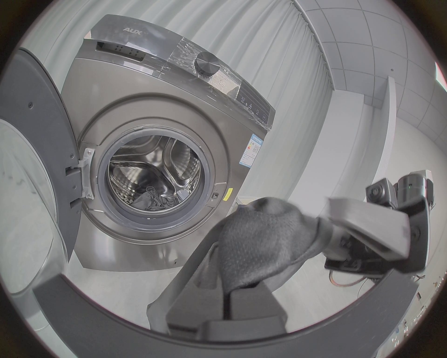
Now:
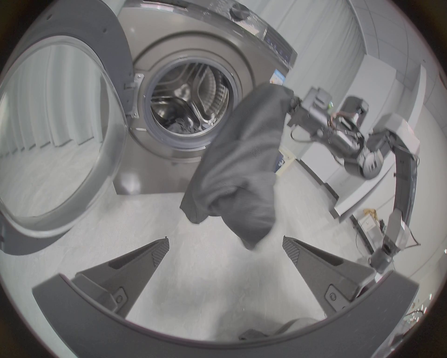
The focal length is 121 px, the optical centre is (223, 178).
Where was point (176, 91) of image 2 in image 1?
[147, 155]
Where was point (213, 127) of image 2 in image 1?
[187, 200]
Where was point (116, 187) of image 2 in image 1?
[81, 261]
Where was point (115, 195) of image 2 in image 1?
[81, 268]
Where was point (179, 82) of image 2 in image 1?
[149, 146]
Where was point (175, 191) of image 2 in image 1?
[146, 270]
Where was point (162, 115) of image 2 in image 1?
[133, 180]
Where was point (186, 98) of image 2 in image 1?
[157, 163]
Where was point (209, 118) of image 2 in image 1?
[184, 183]
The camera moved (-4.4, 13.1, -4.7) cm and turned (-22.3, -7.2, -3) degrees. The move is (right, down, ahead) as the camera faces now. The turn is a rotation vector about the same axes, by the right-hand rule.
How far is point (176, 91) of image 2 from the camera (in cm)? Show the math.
Same point in image 1: (147, 155)
Lens distortion: too large to triangulate
Depth by eye ≈ 50.5 cm
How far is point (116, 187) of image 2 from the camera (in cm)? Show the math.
Same point in image 1: (81, 261)
Lens distortion: too large to triangulate
Depth by eye ≈ 43.4 cm
